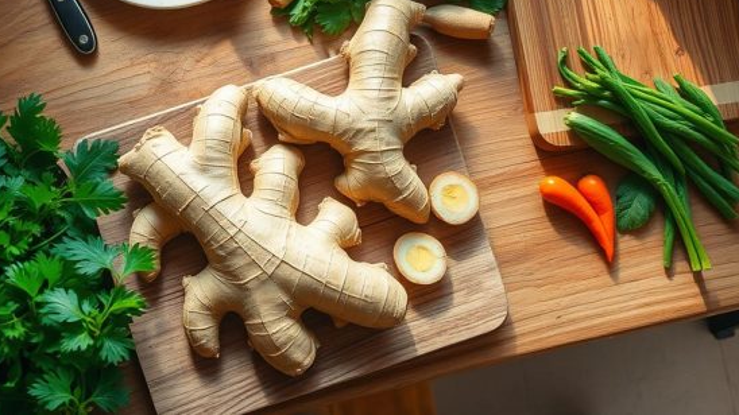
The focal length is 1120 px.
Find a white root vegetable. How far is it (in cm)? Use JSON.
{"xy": [254, 240], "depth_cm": 93.9}
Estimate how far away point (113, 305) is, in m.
0.874
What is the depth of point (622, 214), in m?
1.003
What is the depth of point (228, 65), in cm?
102.7
